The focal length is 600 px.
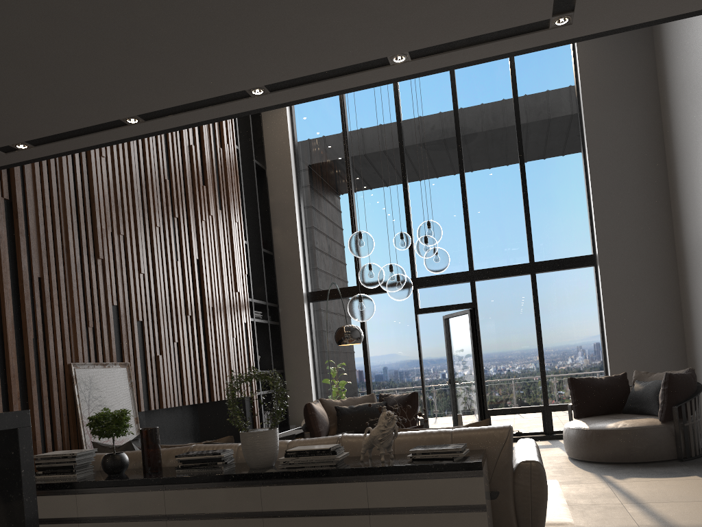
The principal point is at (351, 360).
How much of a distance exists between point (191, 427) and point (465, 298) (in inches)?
172

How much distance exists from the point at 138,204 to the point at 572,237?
5.91 m

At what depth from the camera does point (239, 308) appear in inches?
303

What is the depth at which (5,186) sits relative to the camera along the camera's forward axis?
13.8 feet

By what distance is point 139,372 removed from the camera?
216 inches

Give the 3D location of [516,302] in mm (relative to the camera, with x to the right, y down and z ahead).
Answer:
(2410, -848, 8736)

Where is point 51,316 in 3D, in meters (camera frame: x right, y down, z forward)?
(-2.24, -0.33, 4.49)

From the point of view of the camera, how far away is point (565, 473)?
19.3ft

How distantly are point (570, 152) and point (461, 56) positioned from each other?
6.37 meters

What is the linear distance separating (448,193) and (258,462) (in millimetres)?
6776

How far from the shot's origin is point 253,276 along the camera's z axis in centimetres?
901

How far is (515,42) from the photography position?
9.25 feet

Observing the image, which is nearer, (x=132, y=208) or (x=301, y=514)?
(x=301, y=514)

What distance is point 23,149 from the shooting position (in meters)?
3.51

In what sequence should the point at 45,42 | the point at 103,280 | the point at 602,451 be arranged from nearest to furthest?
1. the point at 45,42
2. the point at 103,280
3. the point at 602,451

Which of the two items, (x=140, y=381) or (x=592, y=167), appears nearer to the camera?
(x=140, y=381)

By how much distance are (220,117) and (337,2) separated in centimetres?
115

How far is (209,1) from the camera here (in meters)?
2.31

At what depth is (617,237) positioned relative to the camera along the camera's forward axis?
320 inches

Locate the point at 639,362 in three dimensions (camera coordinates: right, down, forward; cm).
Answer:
(387, 2, 806)

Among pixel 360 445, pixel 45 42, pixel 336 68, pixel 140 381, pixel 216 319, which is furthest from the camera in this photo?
pixel 216 319

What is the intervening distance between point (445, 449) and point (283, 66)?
2.01 meters

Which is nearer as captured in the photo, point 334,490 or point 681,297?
point 334,490
